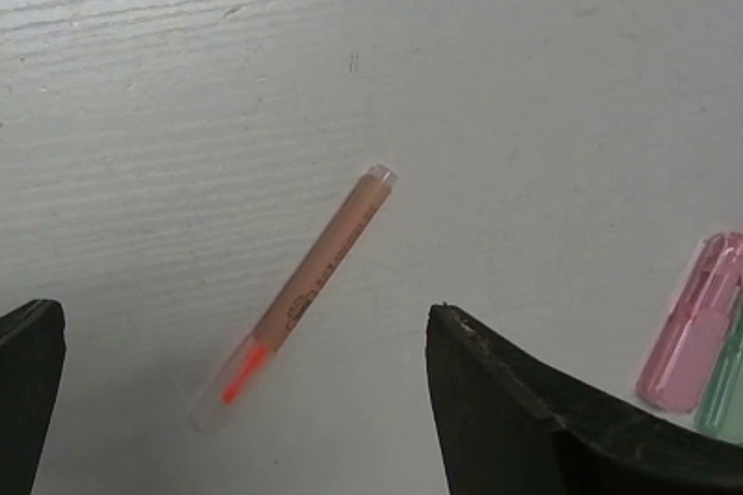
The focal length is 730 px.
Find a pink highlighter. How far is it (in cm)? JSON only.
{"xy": [676, 371], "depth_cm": 32.4}
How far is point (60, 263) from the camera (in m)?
0.26
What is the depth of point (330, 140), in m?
0.28
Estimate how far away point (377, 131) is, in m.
0.28
